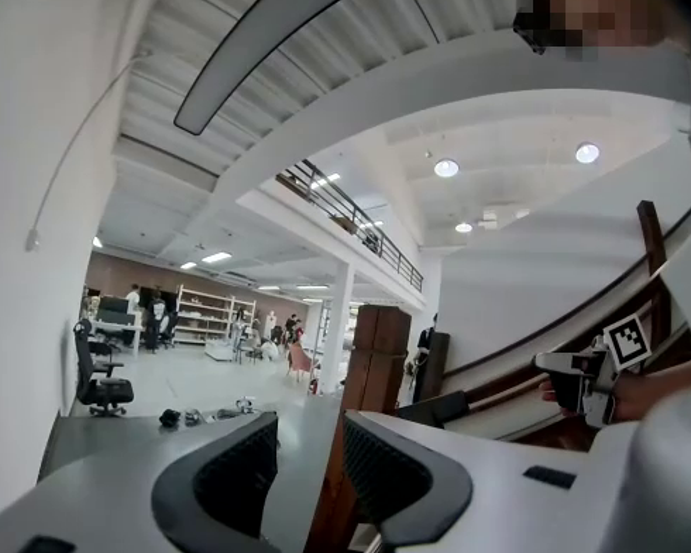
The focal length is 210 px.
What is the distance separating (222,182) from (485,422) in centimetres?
326.2

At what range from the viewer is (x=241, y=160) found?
5.662 feet

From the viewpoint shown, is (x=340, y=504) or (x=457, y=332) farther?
(x=457, y=332)

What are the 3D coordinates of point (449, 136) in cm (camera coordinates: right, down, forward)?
(229.2, -304.8, 419.3)

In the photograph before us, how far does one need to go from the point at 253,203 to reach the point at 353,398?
230.4 cm

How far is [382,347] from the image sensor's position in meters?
0.66

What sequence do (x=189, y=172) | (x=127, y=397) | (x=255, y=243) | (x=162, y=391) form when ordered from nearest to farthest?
(x=127, y=397) < (x=189, y=172) < (x=162, y=391) < (x=255, y=243)

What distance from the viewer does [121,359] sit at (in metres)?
2.59

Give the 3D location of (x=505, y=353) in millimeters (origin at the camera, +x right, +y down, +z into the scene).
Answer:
(1321, 570, 1502)

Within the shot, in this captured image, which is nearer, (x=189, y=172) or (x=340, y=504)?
(x=340, y=504)

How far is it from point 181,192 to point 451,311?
3378mm

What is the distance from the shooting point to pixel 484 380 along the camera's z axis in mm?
1524

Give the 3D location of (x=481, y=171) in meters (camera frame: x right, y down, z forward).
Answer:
(3.441, -2.676, 4.899)

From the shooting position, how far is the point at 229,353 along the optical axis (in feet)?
15.71

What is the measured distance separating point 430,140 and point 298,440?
5.88m

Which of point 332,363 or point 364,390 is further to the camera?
point 332,363

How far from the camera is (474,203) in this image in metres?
6.11

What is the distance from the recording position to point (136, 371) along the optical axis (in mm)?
2347

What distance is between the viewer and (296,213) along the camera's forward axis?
2.78 metres

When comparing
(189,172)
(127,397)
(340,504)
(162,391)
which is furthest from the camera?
(162,391)

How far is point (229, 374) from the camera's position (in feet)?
11.99

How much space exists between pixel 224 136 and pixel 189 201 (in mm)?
1452

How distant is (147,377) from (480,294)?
4.71 metres
